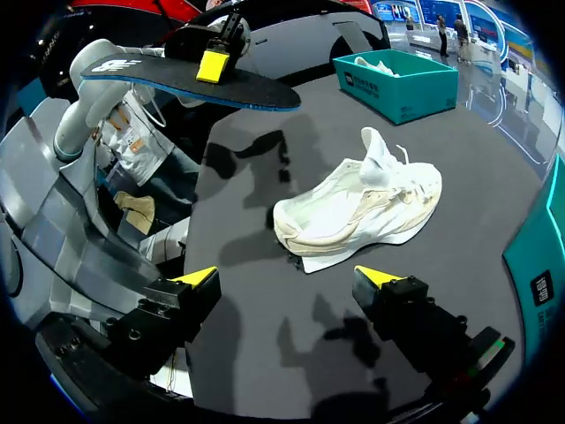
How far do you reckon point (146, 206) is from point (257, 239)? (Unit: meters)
1.742 m
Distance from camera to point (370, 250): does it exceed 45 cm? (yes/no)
no
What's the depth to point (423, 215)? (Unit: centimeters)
22.4 cm
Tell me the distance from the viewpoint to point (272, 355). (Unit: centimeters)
21.1 cm
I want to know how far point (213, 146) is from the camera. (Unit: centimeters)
70.5 cm
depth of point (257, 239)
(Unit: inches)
13.8 in
